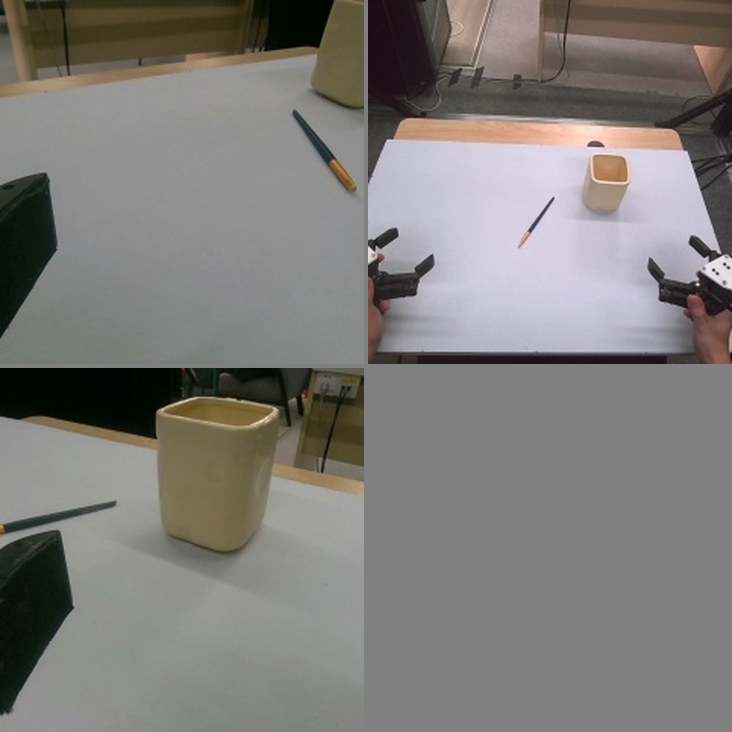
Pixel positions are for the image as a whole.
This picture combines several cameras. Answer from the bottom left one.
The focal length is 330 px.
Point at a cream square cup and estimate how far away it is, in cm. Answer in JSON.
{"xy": [214, 471], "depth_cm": 24.4}
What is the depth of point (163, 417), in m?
0.244
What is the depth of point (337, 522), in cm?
34.5
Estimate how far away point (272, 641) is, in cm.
21.4
